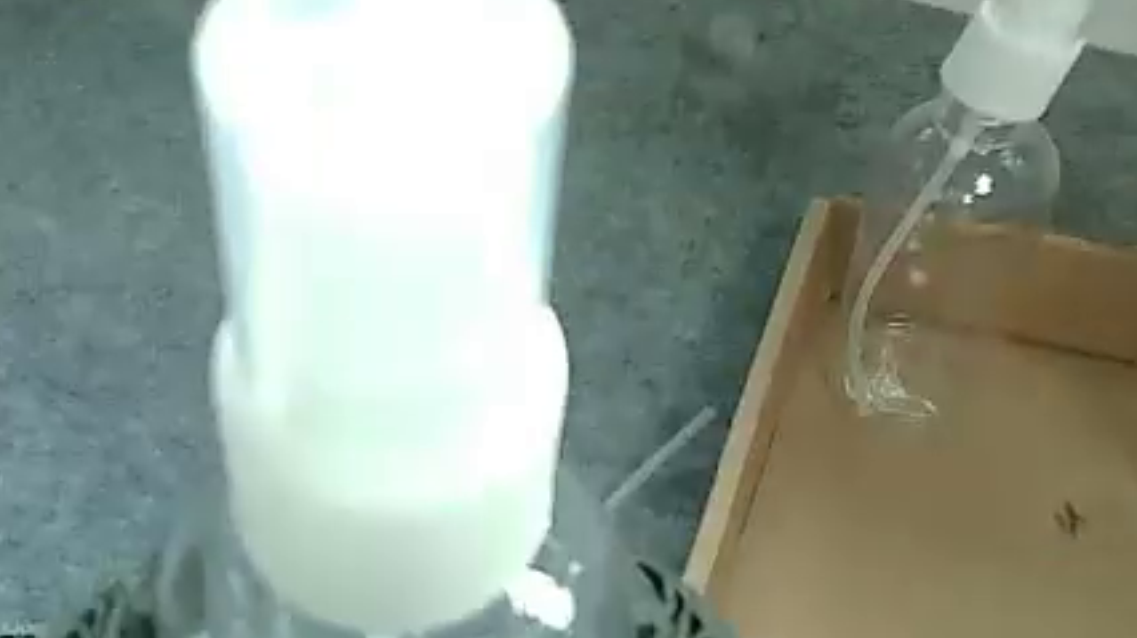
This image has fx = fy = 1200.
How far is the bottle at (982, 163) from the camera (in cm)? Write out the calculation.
True span ≈ 3.8 cm
Edges: (901, 117), (1052, 202)
Span in the image = √((1052 - 901)² + (202 - 117)²) = 173 px
Depth = focal length × true span / span in the image = 1200 × 3.8 / 173 = 26.4 cm
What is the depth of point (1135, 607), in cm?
29.5
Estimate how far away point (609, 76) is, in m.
0.437
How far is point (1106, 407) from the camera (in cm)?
32.8
